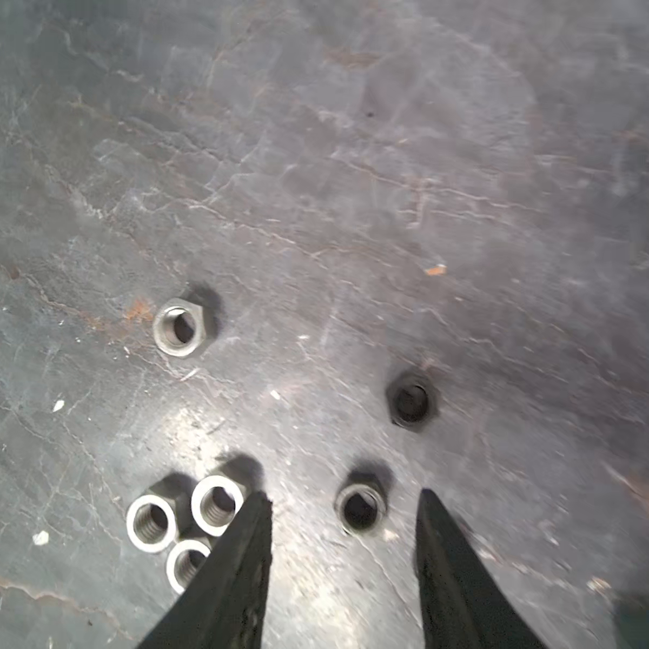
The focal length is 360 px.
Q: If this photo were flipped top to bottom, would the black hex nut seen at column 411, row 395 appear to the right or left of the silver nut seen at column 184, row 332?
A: right
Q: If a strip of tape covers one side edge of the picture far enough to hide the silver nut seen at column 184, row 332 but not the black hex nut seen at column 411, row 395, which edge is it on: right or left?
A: left
